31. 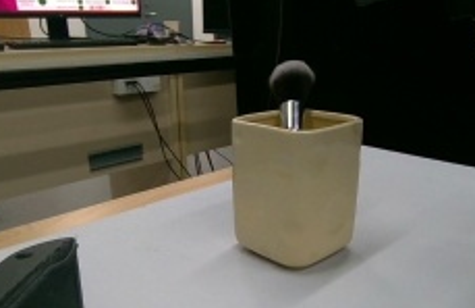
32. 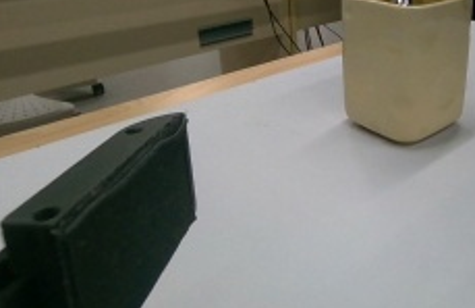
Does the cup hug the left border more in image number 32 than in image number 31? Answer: no
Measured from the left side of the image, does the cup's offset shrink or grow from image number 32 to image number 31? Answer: shrink
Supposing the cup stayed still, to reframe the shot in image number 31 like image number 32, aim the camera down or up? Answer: down
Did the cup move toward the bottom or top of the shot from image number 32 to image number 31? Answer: bottom
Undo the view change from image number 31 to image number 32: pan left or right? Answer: right
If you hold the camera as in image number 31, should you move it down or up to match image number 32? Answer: down
